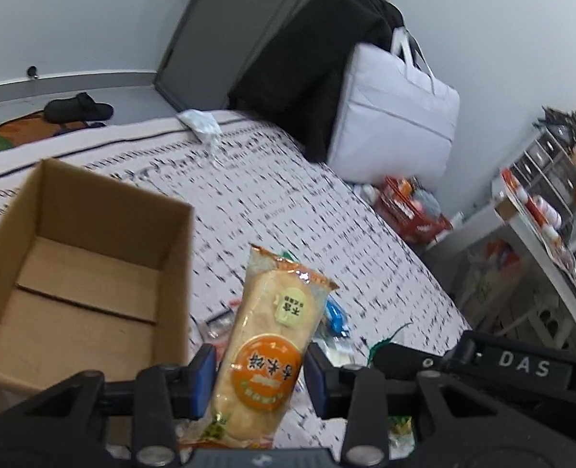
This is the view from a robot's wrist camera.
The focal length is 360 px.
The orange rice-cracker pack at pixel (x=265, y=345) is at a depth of 5 inches.
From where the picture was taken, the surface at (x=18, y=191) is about 9 inches away.
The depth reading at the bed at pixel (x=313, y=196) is 25 inches.
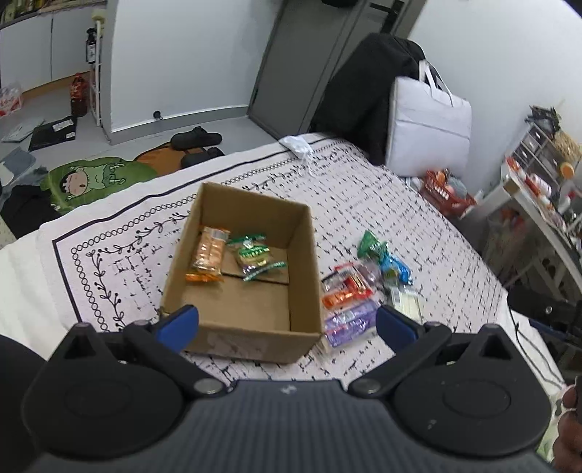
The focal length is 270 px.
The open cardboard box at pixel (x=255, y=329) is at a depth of 9 inches.
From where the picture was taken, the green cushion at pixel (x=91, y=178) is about 38 inches away.
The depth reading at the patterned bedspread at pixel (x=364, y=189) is 24 inches.
